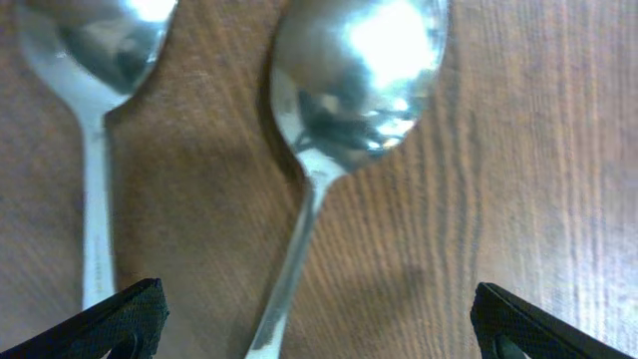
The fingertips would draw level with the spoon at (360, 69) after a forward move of 1.8 centimetres.
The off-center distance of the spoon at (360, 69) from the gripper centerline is 1.2 centimetres to the right.
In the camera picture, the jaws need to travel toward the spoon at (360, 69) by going up.
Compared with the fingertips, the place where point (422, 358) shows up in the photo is lower.
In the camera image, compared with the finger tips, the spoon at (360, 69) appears higher.
